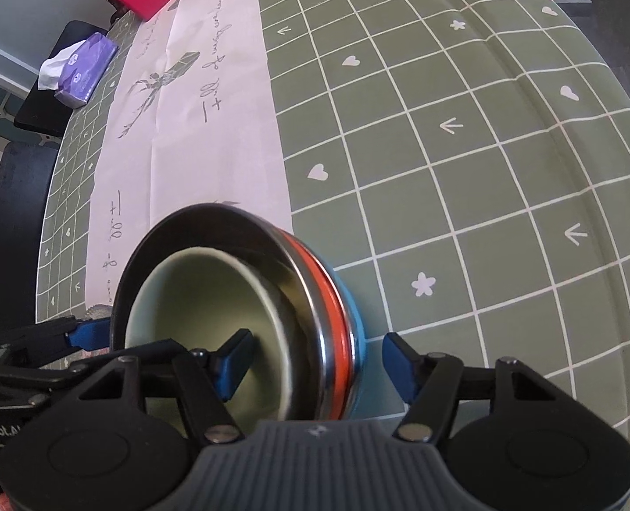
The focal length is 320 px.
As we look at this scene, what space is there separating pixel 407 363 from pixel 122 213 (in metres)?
0.346

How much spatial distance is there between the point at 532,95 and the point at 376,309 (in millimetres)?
185

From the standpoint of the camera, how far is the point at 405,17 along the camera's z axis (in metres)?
0.229

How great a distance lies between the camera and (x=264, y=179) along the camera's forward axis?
0.812 ft

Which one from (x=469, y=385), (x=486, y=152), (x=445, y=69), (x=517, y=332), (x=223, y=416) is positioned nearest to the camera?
(x=223, y=416)

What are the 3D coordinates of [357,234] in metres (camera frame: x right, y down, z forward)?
(0.027, -0.013, 0.206)

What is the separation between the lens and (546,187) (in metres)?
0.161

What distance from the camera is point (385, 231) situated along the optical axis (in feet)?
0.653

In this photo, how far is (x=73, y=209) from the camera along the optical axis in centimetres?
40.1

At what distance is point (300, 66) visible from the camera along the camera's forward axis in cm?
26.3

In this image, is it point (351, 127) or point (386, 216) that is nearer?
point (386, 216)

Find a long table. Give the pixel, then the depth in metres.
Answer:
(477, 175), 0.181 metres

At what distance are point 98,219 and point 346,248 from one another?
0.332 metres

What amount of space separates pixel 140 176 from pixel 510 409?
382 mm

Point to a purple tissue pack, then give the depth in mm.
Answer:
(81, 68), 464 mm

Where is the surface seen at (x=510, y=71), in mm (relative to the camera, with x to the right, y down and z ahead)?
(142, -136, 182)

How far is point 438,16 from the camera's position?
8.47 inches

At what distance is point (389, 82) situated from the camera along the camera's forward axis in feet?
0.727
